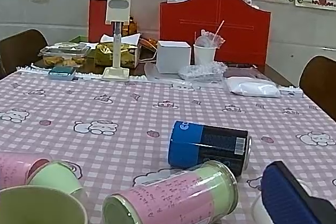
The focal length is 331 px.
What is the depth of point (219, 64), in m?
0.953
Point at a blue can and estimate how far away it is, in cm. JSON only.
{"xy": [207, 143], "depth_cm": 43.9}
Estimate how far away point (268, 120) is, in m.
0.660
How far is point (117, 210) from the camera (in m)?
0.294
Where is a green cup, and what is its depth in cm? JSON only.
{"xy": [44, 170], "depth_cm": 33.9}
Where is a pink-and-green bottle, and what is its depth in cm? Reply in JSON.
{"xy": [172, 213], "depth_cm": 28.9}
